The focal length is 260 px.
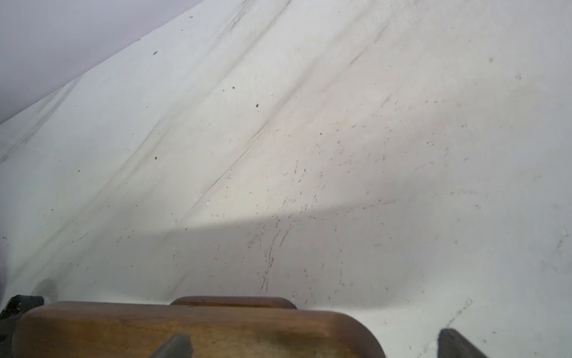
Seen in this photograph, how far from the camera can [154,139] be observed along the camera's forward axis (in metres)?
0.341

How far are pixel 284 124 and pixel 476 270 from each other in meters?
0.190

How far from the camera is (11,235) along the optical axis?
42.7cm

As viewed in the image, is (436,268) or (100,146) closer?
(436,268)

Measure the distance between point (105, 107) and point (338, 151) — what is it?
0.370m

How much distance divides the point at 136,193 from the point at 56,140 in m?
0.235

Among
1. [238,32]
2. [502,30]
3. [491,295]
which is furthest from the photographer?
[238,32]

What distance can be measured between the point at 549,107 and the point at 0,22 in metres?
0.668

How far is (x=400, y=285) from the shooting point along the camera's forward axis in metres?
0.170

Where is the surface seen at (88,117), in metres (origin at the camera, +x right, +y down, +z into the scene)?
(-0.292, -0.084, 0.429)

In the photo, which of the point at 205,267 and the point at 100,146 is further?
the point at 100,146

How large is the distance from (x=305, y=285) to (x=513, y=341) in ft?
0.439

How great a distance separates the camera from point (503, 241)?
5.94 inches

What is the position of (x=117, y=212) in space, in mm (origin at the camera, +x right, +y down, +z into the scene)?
(-197, 39, 331)

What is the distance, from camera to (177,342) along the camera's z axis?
89 millimetres

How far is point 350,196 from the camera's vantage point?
206mm

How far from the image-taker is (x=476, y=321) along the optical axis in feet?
0.475

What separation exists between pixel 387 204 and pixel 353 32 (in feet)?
0.530

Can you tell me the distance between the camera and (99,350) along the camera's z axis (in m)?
0.159

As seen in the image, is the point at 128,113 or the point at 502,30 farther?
the point at 128,113

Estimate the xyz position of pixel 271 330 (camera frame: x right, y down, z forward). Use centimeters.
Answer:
(-0.6, 6.3, 11.4)

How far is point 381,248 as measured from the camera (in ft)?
0.600

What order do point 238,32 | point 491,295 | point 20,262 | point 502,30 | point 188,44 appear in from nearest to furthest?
point 491,295 → point 502,30 → point 238,32 → point 188,44 → point 20,262
